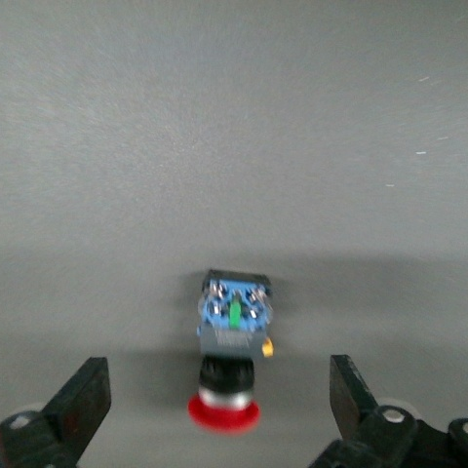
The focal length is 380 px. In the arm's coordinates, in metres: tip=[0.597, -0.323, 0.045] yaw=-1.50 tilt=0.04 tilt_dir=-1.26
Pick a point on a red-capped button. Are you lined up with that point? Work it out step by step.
Red-capped button: at (231, 353)
Going straight down, the gripper lands at: (222, 357)
Error right in the image ≈ 0.004 m
Error up in the image ≈ 0.003 m
Image right, in the arm's axes = (cos(yaw), sin(yaw)) = (cos(-1.50), sin(-1.50)) = (0.071, -0.997)
Image up, in the arm's axes = (-sin(yaw), cos(yaw)) = (0.997, 0.071)
Move = error right * image right + error up * image up = 0.004 * (0.071, -0.997) + 0.003 * (0.997, 0.071) = (0.003, -0.004) m
New position = tip + move = (0.597, -0.323) + (0.003, -0.004) = (0.600, -0.327) m
Distance to move = sqrt(0.003^2 + (-0.004)^2) = 0.005 m
Lined up (within 0.02 m)? 0.005 < 0.02, so yes
